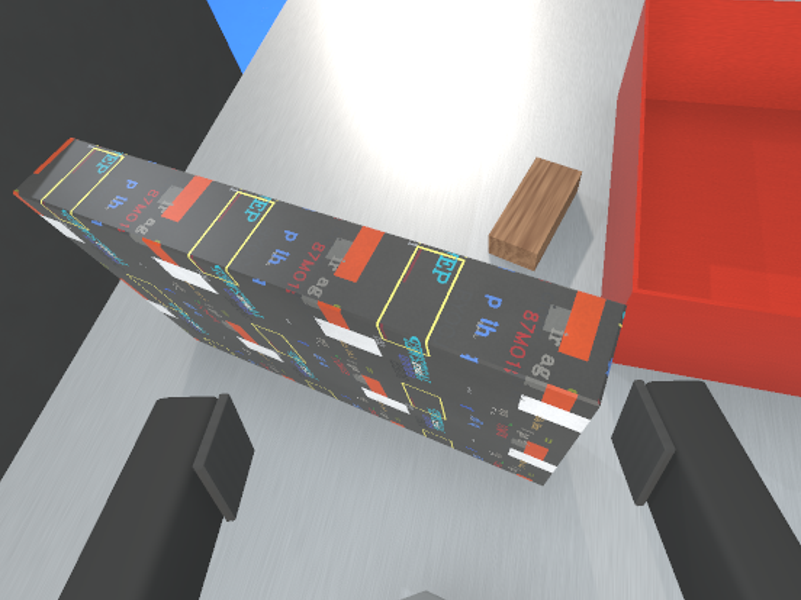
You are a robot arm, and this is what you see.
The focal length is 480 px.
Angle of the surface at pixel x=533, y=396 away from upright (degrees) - 0 degrees
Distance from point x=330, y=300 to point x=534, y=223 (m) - 0.17 m
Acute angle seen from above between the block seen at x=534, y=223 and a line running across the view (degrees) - 58 degrees
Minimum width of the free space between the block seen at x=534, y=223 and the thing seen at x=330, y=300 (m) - 0.08 m
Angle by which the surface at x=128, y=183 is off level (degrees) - 0 degrees
